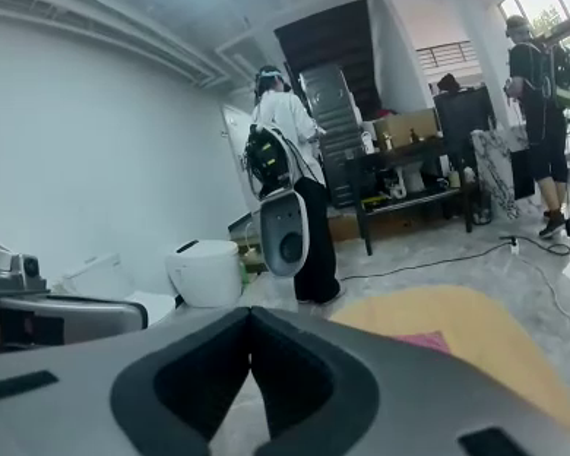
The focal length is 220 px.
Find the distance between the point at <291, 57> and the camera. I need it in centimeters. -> 262 cm.
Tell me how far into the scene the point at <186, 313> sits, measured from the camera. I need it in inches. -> 66 in.
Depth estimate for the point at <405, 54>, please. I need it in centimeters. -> 195 cm.
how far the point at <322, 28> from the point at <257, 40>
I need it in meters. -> 0.86 m.
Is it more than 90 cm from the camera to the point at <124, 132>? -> Yep.
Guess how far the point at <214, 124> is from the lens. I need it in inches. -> 121 in.
